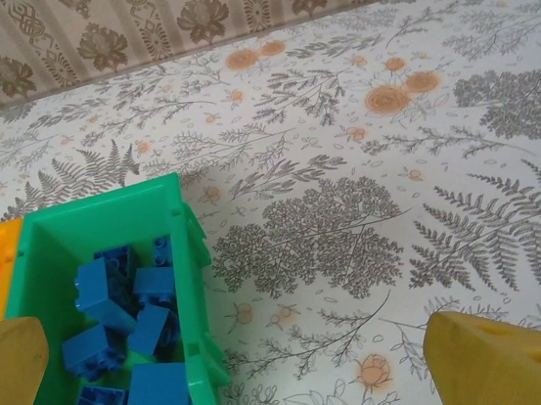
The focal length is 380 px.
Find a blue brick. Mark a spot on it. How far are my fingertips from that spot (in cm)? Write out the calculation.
Where the fingertips would meet: pixel (235, 333), depth ≈ 9.3 cm
Blue brick: pixel (94, 353), depth ≈ 24.9 cm
Ahead = object depth - fingertip depth = 24.9 - 9.3 = 15.6 cm
Right of the fingertips ≈ -9.1 cm
Down from the fingertips ≈ 7.3 cm
Distance = √(ahead² + right² + down²) = √(15.6² + (-9.1)² + 7.3²) = 19.5 cm
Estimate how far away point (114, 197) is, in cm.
27.1
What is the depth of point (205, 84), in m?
0.454
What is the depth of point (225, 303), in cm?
28.9
